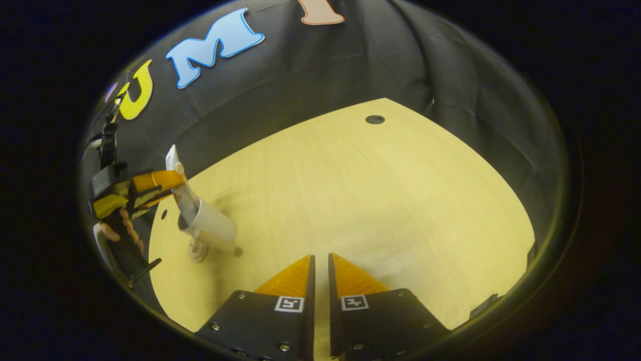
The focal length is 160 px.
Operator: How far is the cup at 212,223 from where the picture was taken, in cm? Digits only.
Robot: 22.3
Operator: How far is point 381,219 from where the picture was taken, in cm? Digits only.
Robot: 22.2
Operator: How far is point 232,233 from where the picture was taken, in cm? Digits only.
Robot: 26.6
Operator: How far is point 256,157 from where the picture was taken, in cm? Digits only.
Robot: 44.4
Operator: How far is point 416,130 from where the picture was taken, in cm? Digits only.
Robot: 32.8
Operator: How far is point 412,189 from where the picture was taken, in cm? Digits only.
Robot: 23.7
